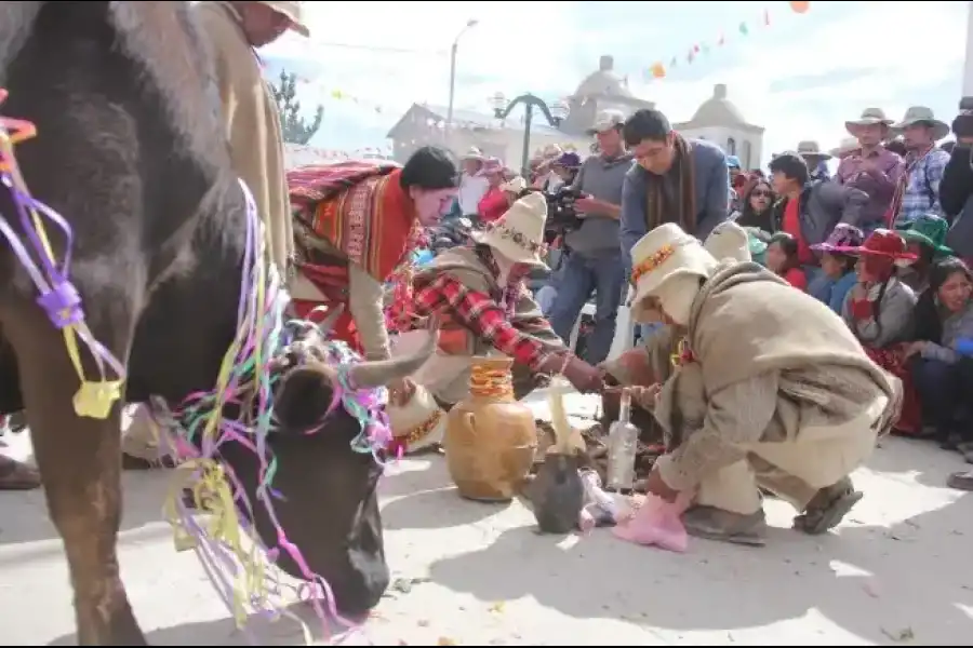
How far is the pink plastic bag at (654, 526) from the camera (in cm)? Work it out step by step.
Endpoints: (612, 530), (686, 530)
Real span: about 25.3 cm
Apparent span = 686 - 612 = 74 px
Focal length: about 1010 px
Distance from the camera = focal length * real span / apparent span = 1010 * 25.3 / 74 = 345.3 cm
